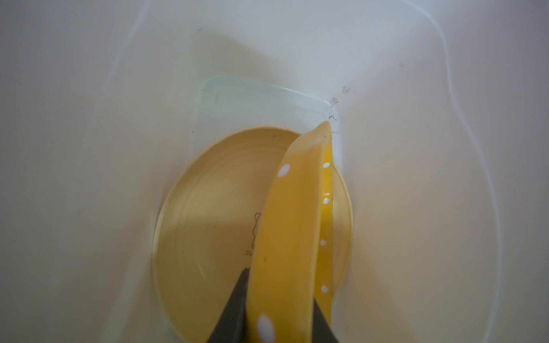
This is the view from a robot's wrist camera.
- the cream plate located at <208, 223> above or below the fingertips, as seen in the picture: above
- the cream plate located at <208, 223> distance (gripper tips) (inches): 4.0
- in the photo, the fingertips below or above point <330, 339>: above
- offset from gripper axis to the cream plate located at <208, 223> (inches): left 2.3 / down 1.3
